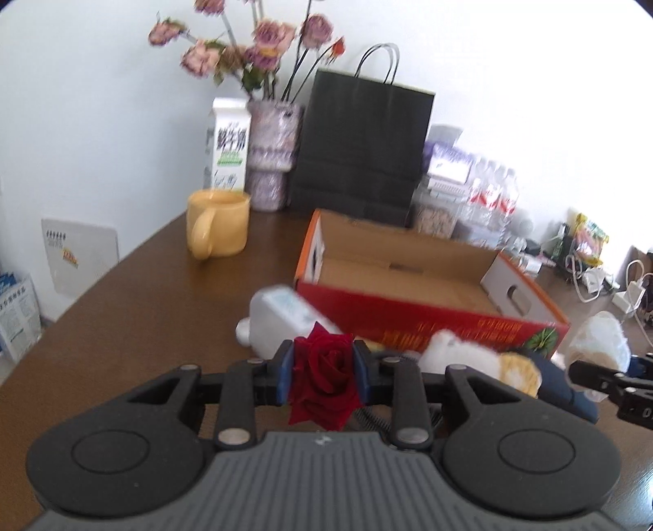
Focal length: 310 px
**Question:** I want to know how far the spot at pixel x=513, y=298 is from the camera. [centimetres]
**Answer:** Approx. 41.0 centimetres

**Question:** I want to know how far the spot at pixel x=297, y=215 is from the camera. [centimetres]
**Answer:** Approx. 65.9 centimetres

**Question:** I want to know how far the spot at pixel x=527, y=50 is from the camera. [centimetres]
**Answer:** Approx. 52.4 centimetres

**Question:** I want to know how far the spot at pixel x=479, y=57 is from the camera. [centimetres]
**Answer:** Approx. 55.9 centimetres

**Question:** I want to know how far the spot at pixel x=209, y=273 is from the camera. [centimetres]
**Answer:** Approx. 38.6 centimetres

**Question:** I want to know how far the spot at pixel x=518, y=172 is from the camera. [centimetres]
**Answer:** Approx. 69.1 centimetres

